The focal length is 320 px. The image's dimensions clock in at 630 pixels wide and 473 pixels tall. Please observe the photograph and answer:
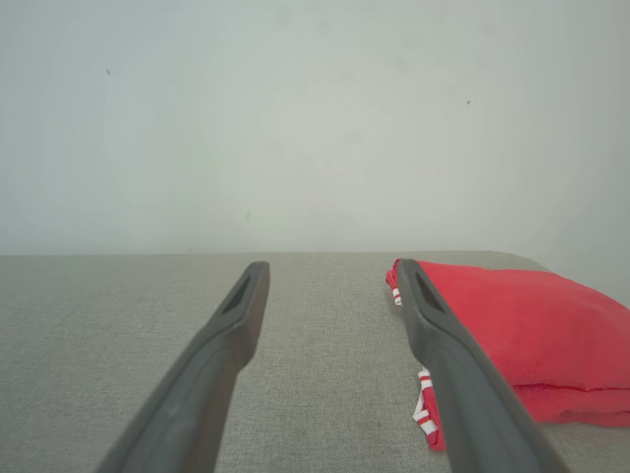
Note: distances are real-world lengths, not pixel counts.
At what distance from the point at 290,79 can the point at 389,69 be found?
150mm

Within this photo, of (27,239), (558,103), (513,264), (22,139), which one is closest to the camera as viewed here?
(513,264)

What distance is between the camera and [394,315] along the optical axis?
0.323m

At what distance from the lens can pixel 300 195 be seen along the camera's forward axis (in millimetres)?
583

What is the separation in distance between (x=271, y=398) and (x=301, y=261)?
0.712ft

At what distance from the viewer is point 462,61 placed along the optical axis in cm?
48.7

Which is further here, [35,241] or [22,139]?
[35,241]

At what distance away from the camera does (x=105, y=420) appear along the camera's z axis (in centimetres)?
22.9

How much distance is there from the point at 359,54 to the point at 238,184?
281mm

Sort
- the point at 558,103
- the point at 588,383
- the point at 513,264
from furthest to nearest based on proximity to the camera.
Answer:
1. the point at 558,103
2. the point at 513,264
3. the point at 588,383

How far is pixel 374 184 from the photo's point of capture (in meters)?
0.569

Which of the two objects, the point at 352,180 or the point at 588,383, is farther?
the point at 352,180

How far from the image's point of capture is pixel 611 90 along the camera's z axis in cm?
48.8

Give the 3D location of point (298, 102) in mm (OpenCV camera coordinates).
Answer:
(-25, -207, 522)

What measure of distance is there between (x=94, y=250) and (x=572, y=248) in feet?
3.071

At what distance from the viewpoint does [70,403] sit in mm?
243

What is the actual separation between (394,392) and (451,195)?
16.80 inches

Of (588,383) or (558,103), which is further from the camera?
(558,103)

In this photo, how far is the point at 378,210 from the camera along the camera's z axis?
1.926ft

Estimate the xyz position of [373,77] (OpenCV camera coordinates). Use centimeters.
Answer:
(9.0, -24.2, 50.2)

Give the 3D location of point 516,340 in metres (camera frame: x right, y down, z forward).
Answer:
(0.145, 0.074, 0.214)

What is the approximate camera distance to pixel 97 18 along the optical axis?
0.486m

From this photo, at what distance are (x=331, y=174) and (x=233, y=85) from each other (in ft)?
0.653
